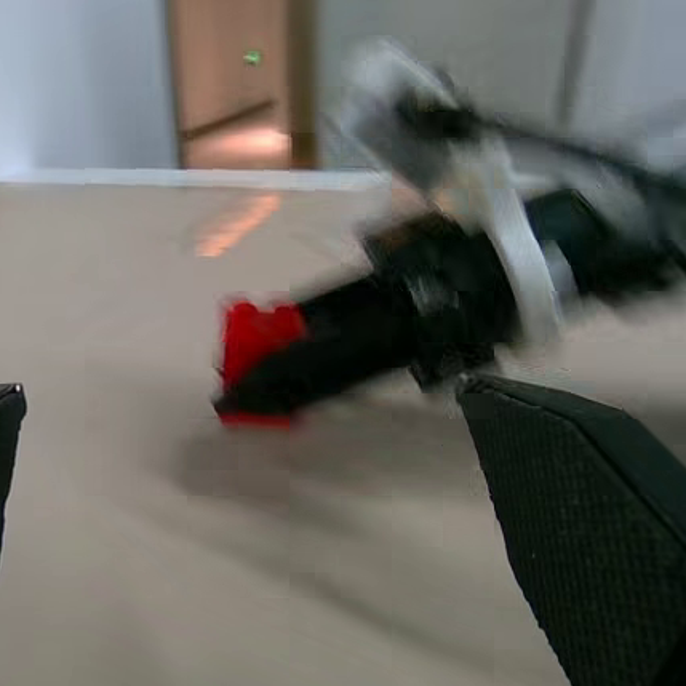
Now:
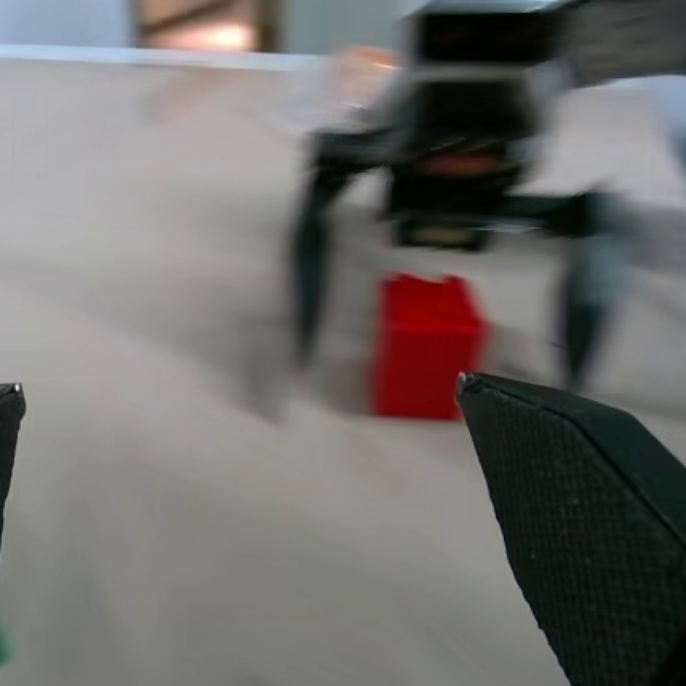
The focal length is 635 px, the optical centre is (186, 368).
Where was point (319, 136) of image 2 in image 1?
moved
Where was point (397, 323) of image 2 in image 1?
hidden
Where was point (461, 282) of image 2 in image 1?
hidden
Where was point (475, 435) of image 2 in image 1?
on the gripper
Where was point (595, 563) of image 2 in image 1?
on the gripper
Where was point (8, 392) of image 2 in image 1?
on the gripper
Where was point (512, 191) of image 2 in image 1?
moved
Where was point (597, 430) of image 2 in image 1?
on the gripper
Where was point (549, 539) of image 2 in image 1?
on the gripper
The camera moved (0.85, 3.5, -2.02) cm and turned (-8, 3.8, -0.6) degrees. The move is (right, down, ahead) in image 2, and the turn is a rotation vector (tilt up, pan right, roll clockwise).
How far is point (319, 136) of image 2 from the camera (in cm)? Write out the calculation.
Same point in image 1: it moved, so can't triangulate
Depth ≈ 23.9 cm
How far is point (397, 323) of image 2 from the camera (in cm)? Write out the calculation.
Same point in image 1: hidden, so can't triangulate
Depth ≈ 19.6 cm
